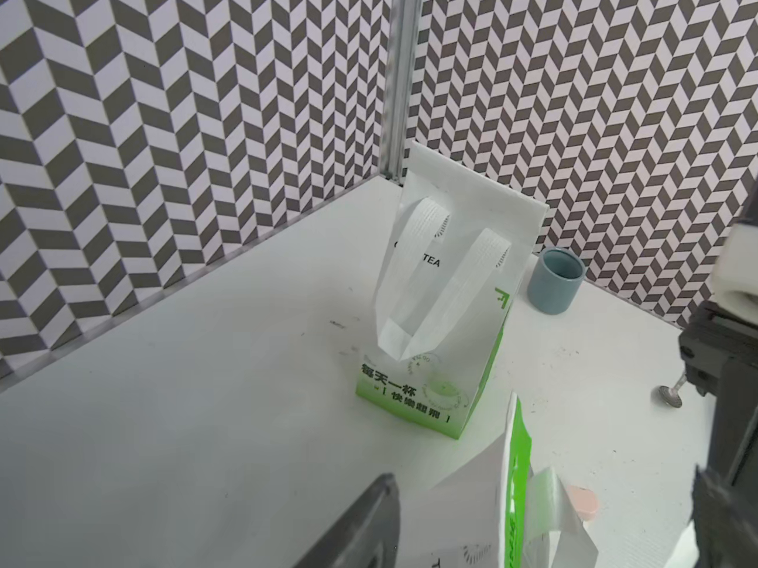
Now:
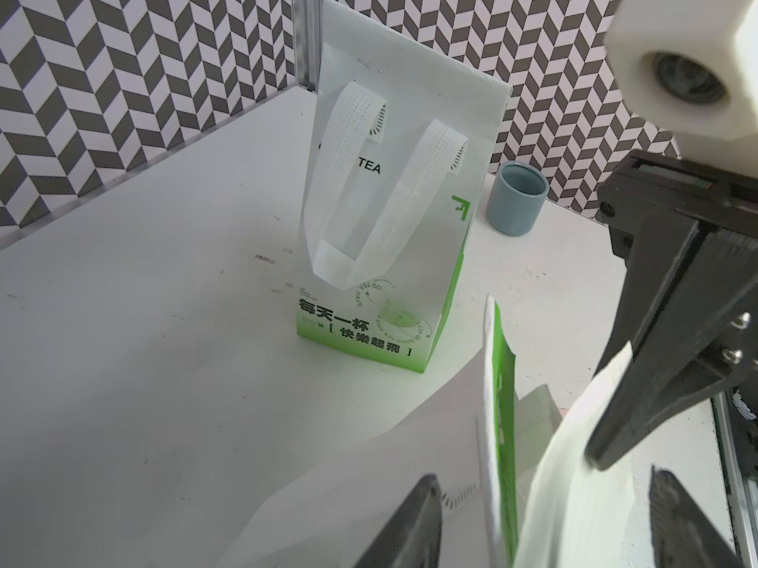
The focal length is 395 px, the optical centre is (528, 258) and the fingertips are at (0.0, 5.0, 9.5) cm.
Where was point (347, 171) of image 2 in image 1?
[415, 264]
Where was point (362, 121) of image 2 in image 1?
[429, 227]
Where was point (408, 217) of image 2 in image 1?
[458, 304]
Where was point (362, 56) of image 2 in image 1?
[434, 181]
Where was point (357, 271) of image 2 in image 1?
[413, 346]
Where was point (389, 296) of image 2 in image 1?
[436, 368]
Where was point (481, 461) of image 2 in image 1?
[495, 525]
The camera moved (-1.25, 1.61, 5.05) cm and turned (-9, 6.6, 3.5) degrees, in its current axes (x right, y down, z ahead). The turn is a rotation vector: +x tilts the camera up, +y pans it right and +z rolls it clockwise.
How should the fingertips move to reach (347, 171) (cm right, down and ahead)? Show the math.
In image 1: (415, 264)
Lens distortion: small, but non-square pixels can throw off triangulation
Depth by eye ≈ 26.5 cm
Right of the camera ≈ -12.2 cm
Down from the camera ≈ -5.5 cm
From the fingertips = (right, down, depth) − fingertips = (-12.2, -5.5, 26.5) − (0.0, 5.0, 9.5) = (-12.2, -10.5, 17.0) cm
Would the fingertips close on that exact spot? no
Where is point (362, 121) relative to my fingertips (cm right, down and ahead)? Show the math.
In image 1: (429, 227)
Lens distortion: small, but non-square pixels can throw off triangulation
Depth by eye ≈ 25.6 cm
Right of the camera ≈ -10.9 cm
Down from the camera ≈ -8.4 cm
From the fingertips = (right, down, depth) − fingertips = (-10.9, -8.4, 25.6) − (0.0, 5.0, 9.5) = (-10.9, -13.4, 16.1) cm
Would the fingertips close on that exact spot? no
